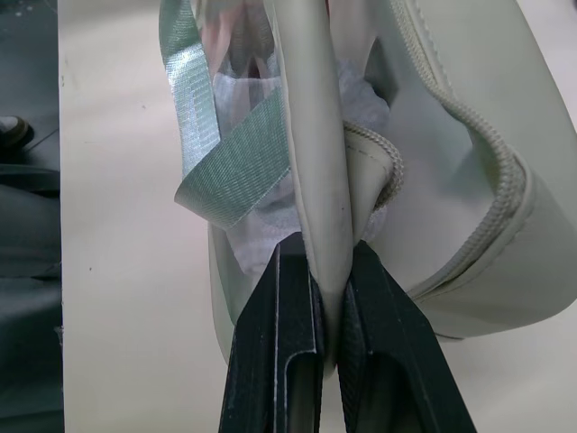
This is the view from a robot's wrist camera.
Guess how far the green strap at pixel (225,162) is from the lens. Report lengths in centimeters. 11.2
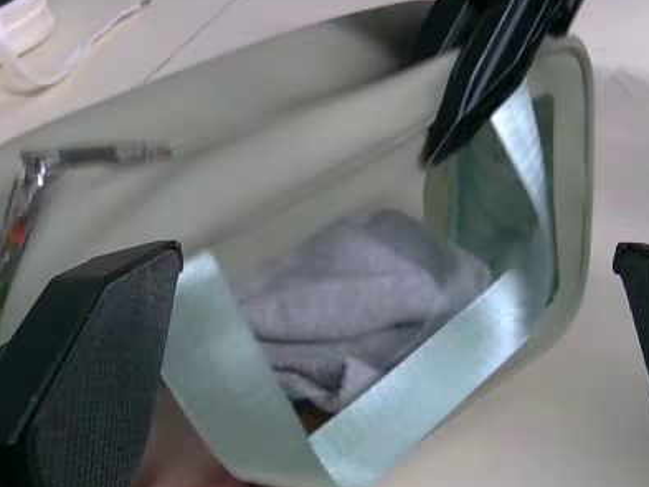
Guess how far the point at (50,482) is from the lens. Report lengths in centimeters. 6.3
